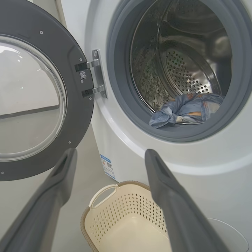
The z-distance from the camera to the spot at column 111, row 108 is five hundred sixty-five millimetres.
The z-distance from the camera to the grey gasket at column 181, row 134 is four hundred twenty-three millimetres.
The z-distance from the camera to the spot at column 212, row 150 is three hundred eighty-six millimetres.
The z-distance from the camera to the spot at column 110, row 62 is four hundred eighty-two millimetres.
